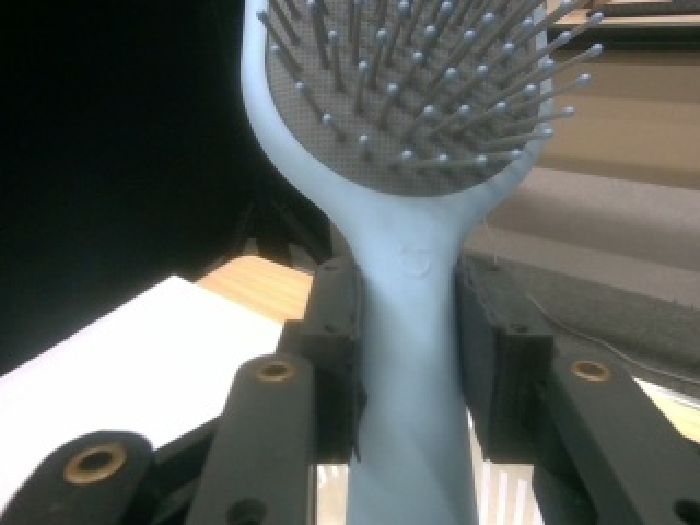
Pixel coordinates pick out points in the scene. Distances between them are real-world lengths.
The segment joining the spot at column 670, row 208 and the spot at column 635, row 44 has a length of 1207 mm.
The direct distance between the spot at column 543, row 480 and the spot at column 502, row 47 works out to 82 mm.
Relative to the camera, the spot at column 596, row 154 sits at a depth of 1399 mm.
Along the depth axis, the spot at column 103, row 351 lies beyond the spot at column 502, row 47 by 353 mm.
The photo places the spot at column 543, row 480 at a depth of 73 mm.
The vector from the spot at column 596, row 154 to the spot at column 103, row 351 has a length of 1416 mm.
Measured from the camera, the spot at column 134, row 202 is 859 mm away.
